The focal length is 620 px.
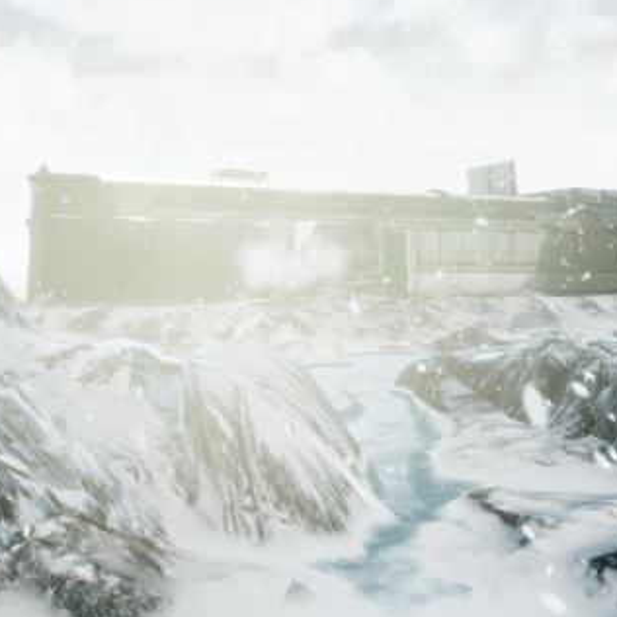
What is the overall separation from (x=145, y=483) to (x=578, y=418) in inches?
230

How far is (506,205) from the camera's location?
31.1 m

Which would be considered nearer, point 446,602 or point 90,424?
point 446,602

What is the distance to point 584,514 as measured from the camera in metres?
6.25

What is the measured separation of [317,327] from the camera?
59.9 ft

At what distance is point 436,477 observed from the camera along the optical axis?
7965mm

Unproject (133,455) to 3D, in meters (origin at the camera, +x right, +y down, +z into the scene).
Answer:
(-1.74, 1.39, 6.30)

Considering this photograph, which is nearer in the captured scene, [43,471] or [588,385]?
[43,471]

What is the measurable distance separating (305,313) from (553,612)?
13.9 meters

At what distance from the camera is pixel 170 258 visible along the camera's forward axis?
69.3 feet

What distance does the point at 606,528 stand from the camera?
19.6ft

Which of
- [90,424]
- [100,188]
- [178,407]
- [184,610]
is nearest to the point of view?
[184,610]

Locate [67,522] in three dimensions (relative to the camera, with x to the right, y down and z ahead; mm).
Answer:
(-1791, 1529, 4757)

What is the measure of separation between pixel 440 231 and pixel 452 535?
21.2m

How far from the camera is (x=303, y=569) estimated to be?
5531 millimetres

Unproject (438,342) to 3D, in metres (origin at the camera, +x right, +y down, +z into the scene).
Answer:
(3.39, 0.75, 18.09)

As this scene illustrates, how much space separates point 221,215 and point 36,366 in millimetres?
15638

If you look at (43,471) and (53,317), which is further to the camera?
(53,317)

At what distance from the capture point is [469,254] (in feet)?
88.8

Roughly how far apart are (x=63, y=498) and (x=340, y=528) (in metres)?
2.39

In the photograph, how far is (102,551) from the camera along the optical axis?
4.71m

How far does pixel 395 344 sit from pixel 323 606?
13628 millimetres

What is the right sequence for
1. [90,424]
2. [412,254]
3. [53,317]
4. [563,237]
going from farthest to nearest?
[563,237] > [412,254] > [53,317] > [90,424]
